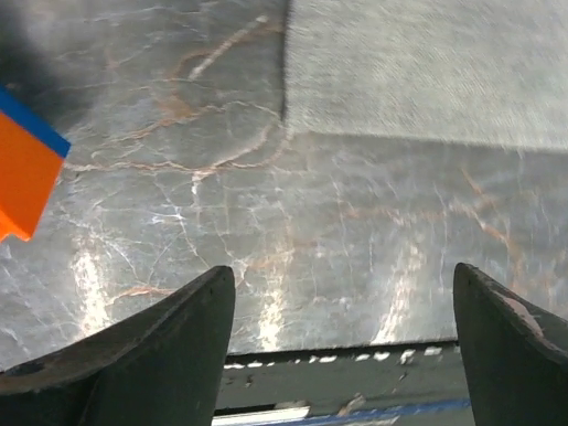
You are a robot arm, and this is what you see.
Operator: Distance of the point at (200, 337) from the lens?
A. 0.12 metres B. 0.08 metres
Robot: A
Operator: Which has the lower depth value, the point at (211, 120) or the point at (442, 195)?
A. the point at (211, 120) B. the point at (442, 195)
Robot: A
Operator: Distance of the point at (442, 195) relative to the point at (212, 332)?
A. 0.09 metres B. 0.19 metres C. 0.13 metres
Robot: C
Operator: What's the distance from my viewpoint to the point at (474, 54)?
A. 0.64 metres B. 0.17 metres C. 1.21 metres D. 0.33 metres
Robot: B
